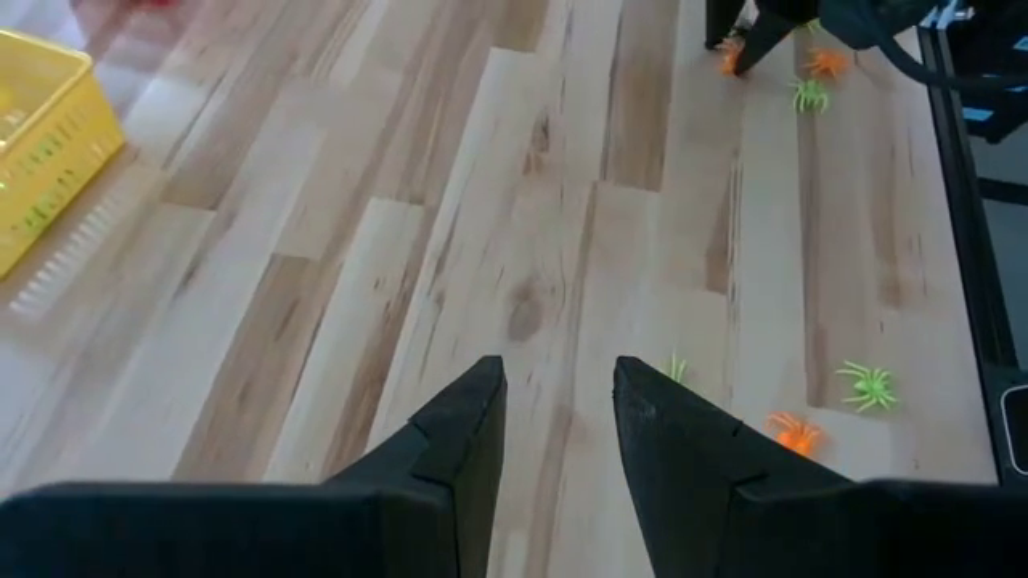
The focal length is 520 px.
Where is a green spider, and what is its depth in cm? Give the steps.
Location: (872, 384)
Edges: (866, 367), (870, 407)
Apparent size = √((870 − 866)² + (407 − 367)²) = 40 px
Real size ≈ 2.1 cm
Distance from the camera = focal length × real size / apparent size = 520 × 2.1 / 40 = 27.3 cm
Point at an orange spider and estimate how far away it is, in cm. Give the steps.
Location: (794, 431)
Edges: (767, 422), (816, 443)
Apparent size = √((816 − 767)² + (443 − 422)²) = 53 px
Real size ≈ 2.6 cm
Distance from the camera = focal length × real size / apparent size = 520 × 2.6 / 53 = 25.5 cm
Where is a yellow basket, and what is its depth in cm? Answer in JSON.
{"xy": [61, 137], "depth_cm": 28.9}
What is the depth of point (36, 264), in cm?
29.6
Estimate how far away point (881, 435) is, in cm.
26.7
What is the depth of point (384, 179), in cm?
32.7
